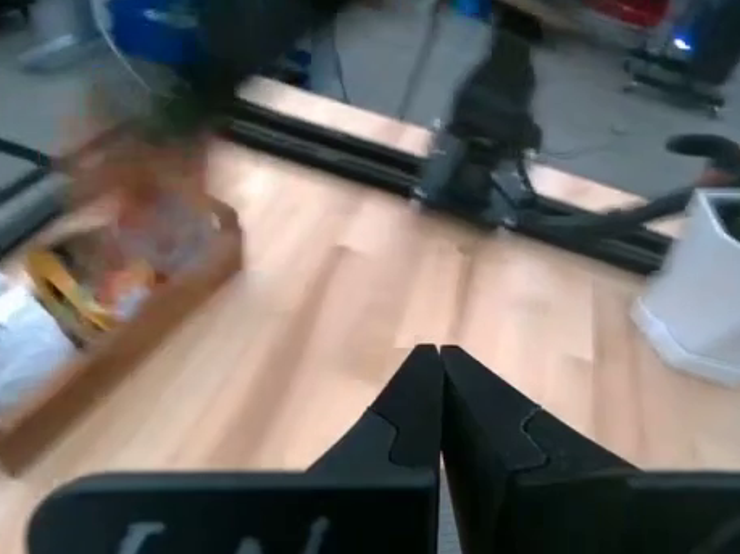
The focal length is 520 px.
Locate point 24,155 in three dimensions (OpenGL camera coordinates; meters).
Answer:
(-1.269, 0.448, -1.967)

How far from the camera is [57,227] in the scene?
0.50m

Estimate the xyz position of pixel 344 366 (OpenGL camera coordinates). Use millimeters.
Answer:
(-21, -75, -438)

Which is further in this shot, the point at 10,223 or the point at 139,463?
the point at 10,223

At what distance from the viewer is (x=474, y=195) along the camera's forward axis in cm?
59.7

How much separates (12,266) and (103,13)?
2.77 metres

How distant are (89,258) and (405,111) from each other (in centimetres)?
246.8

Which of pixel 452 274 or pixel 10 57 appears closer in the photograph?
pixel 452 274

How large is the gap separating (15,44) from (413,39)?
2233mm

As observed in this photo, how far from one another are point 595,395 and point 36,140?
2.26 metres

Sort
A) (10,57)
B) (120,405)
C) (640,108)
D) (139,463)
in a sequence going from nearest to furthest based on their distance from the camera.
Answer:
(139,463) < (120,405) < (10,57) < (640,108)

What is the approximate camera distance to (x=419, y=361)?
0.311 feet

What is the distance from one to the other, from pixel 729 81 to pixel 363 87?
2749mm

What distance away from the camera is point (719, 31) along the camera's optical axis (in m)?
3.21

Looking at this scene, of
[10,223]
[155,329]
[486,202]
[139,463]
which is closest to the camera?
[139,463]

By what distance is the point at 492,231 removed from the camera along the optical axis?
613 mm

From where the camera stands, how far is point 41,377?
353 millimetres

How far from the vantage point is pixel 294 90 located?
2.539 feet

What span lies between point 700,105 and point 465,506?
4.27 m

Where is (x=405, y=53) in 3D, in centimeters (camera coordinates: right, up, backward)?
(22.5, 139.8, -326.5)

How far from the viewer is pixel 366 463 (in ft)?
0.20

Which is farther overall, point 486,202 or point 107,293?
point 486,202

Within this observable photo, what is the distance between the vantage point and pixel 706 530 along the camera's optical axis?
0.03 metres
